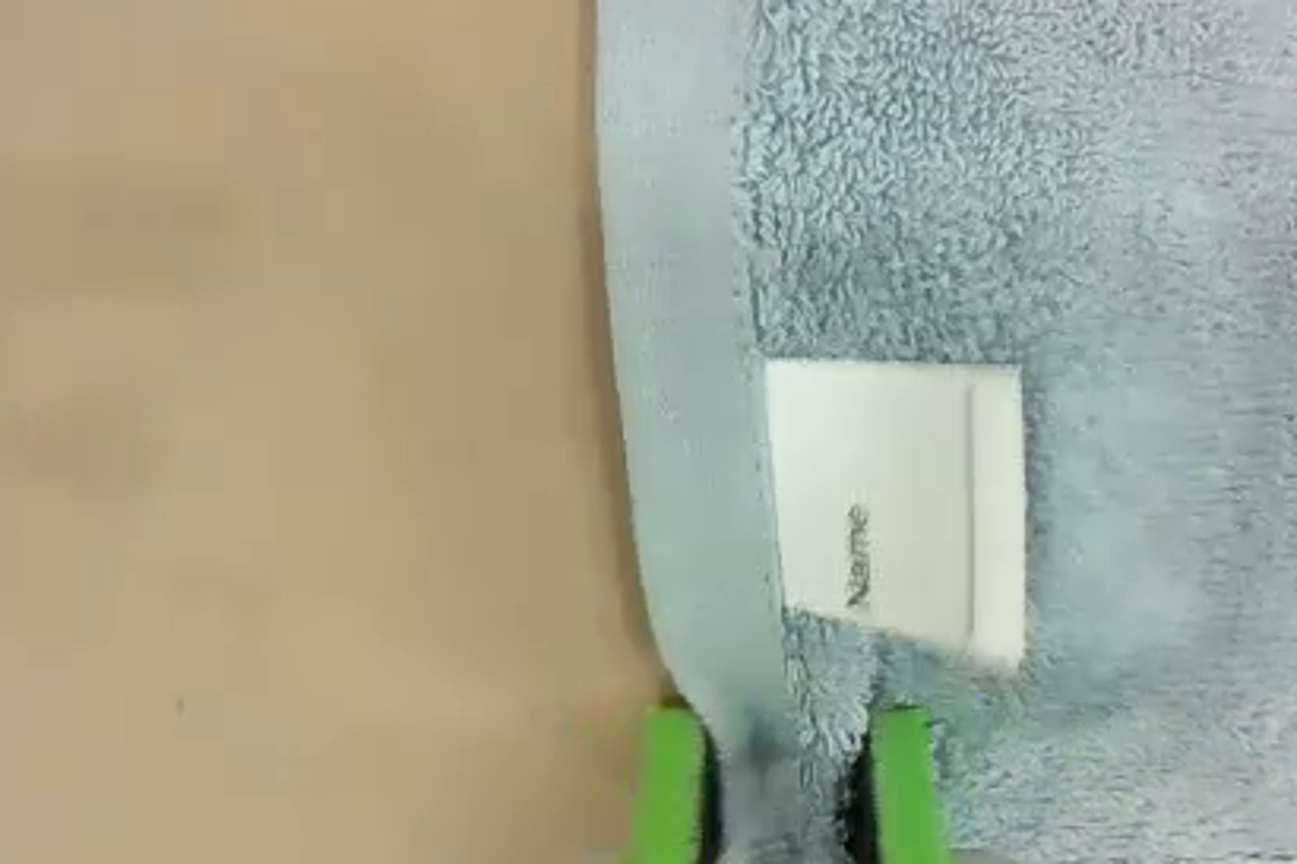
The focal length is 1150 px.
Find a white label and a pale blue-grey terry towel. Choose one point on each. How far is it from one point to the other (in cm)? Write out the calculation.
White label: at (896, 457), depth ≈ 13.8 cm
Pale blue-grey terry towel: at (1270, 61), depth ≈ 12.4 cm
Offset across the image ≈ 6.5 cm
Depth offset = 13.8 - 12.4 = 1.4 cm
Straight-line distance = sqrt(offset across the image^2 + depth offset^2) = sqrt(6.5^2 + 1.4^2) = 6.6 cm
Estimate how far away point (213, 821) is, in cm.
16.2
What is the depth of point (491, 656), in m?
0.151
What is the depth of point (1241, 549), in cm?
14.5
